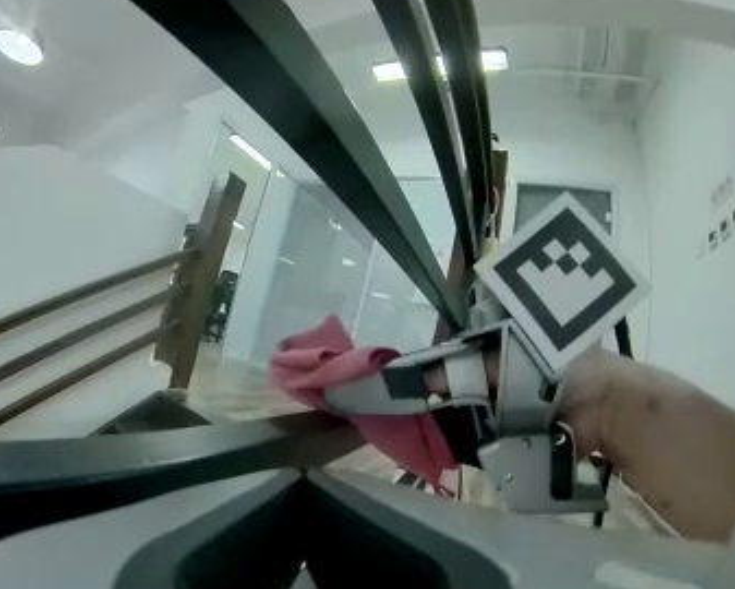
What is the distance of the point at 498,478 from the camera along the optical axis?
0.162 m

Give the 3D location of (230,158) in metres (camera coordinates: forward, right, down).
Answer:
(2.834, -1.263, -1.326)

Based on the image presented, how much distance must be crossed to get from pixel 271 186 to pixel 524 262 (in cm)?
345.8

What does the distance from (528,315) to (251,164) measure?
345.2 centimetres

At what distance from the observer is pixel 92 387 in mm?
1027

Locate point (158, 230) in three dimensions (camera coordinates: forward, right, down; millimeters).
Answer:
(1296, -941, -310)

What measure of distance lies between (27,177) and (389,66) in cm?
258.9

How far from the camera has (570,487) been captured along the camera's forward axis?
0.154m

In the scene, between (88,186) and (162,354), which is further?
(162,354)

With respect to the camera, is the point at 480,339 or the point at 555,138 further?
the point at 555,138

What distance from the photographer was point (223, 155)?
9.066 feet

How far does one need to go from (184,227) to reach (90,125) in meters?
2.718

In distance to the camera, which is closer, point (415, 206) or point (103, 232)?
point (103, 232)

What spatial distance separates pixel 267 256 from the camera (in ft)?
10.883

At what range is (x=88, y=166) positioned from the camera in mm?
967

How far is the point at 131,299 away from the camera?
3.917 ft

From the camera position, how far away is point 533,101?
9.304 feet
